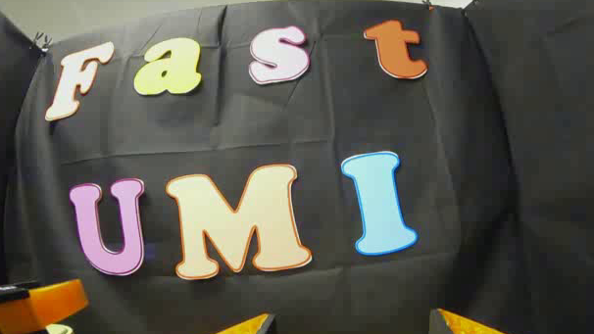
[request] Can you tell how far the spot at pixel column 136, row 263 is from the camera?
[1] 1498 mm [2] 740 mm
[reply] 2
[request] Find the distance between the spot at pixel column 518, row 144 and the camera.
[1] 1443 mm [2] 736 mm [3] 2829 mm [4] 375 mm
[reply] 2
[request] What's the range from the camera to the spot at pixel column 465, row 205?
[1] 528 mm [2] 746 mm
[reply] 2
